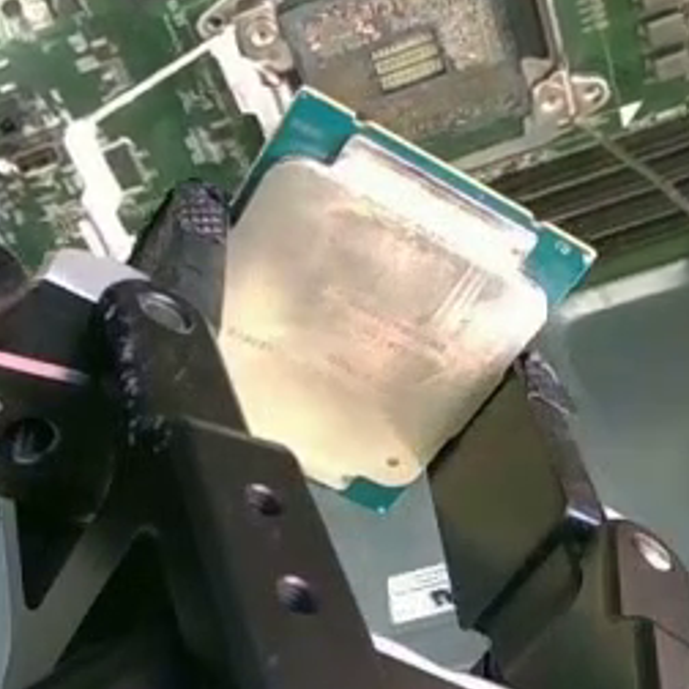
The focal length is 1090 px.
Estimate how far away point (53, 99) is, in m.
0.314
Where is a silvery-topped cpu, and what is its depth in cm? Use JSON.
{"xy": [384, 299], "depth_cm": 13.9}
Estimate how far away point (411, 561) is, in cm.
28.4
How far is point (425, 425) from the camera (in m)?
0.147
